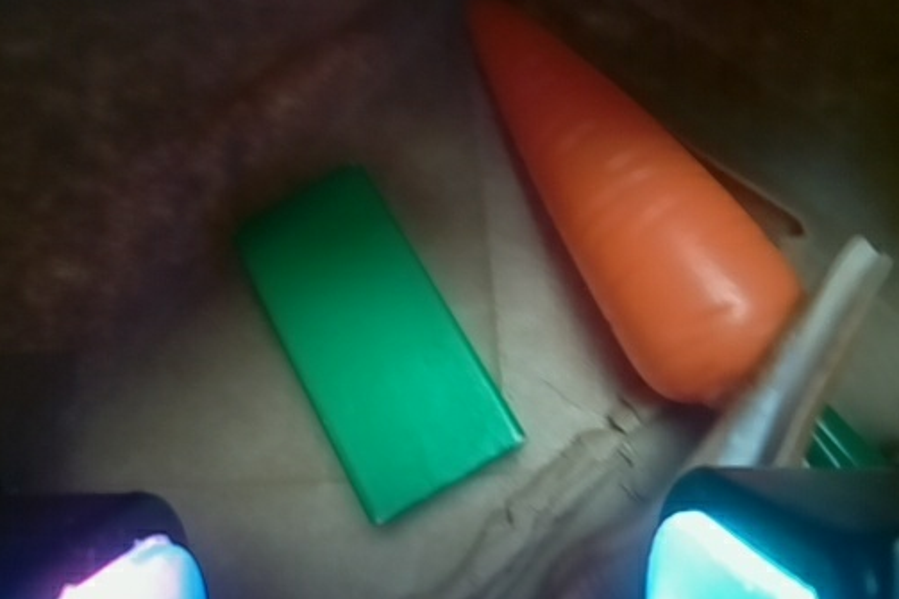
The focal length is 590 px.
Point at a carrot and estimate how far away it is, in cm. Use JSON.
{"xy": [696, 292], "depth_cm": 9.1}
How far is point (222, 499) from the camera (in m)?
0.11
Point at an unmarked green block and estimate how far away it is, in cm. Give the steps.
Location: (413, 413)
Endpoints: (288, 200), (451, 484)
Apparent size = sqrt((451 - 288)**2 + (484 - 200)**2) = 327 px
True size ~ 6.1 cm
Depth = focal length * true size / apparent size = 590 * 6.1 / 327 = 11.0 cm
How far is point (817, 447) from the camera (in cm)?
8.2
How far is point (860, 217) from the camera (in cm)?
11.0
